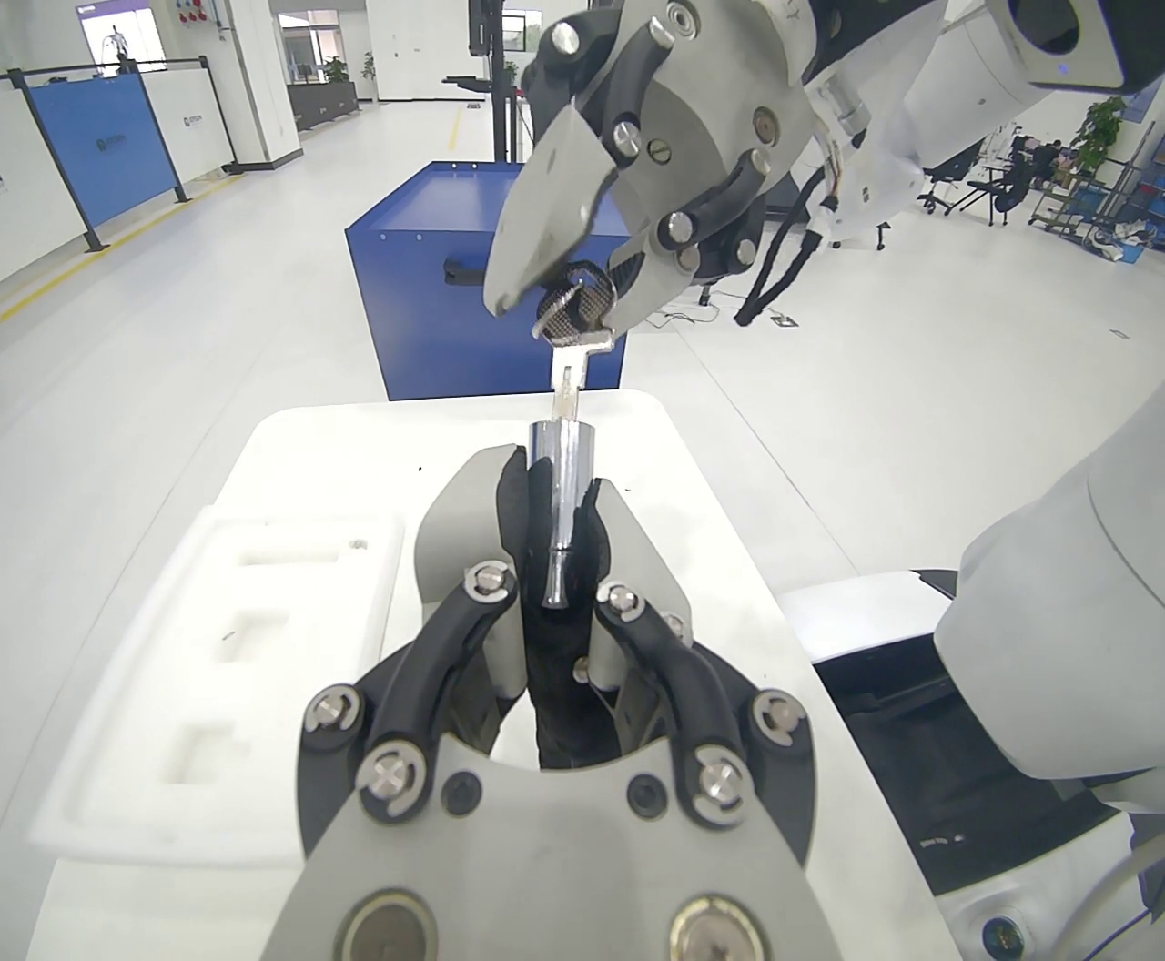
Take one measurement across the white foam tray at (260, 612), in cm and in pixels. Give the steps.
True span ≈ 28.6 cm
Opposite edges: (160, 864), (289, 519)
Span in the image = √((289 − 160)² + (864 − 519)²) = 368 px
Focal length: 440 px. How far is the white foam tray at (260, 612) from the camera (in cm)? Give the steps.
Distance from the camera = focal length × true span ÷ span in the image = 440 × 28.6 ÷ 368 = 34.2 cm
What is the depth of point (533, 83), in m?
0.118
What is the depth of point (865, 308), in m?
2.625
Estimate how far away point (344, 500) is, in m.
0.509
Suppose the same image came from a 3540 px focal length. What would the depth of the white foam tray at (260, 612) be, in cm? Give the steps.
Distance from the camera = focal length × true span ÷ span in the image = 3540 × 28.6 ÷ 368 = 275.1 cm
